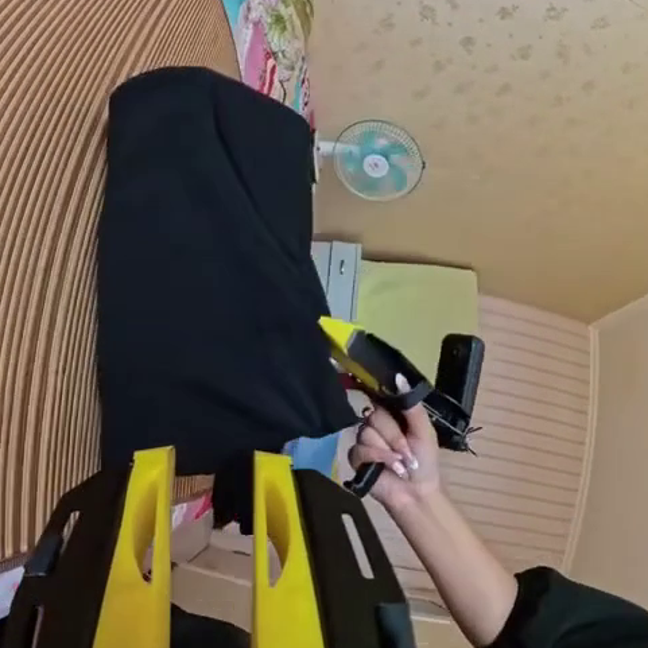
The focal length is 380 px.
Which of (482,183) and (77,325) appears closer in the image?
(77,325)

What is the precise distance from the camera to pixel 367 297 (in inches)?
105.80

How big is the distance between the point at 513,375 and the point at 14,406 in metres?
3.168

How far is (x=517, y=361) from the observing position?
9.502 feet

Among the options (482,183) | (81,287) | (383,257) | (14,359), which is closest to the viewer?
(14,359)

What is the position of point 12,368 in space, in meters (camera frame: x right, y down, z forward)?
(-0.192, 0.013, 0.186)

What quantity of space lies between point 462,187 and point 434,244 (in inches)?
23.34

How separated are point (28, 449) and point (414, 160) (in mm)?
1634

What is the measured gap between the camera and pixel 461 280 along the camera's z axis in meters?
2.756

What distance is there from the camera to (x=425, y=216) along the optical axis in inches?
91.93

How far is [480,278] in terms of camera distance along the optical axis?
287.8 cm

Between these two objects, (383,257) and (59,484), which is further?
(383,257)

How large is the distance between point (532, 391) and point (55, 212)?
3.216 m

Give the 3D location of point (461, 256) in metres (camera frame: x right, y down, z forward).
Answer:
(0.951, -0.501, 2.675)

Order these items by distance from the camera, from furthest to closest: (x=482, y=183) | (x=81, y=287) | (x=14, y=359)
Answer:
(x=482, y=183) > (x=81, y=287) > (x=14, y=359)

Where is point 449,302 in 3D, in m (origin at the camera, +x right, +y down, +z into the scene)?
(0.871, -0.183, 2.702)

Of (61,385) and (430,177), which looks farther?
(430,177)

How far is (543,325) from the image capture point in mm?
3001

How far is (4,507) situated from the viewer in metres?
0.161

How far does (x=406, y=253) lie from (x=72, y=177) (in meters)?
2.657

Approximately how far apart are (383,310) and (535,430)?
1.495 metres

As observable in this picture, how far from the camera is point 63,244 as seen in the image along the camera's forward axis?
0.791ft

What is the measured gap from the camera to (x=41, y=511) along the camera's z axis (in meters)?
0.192
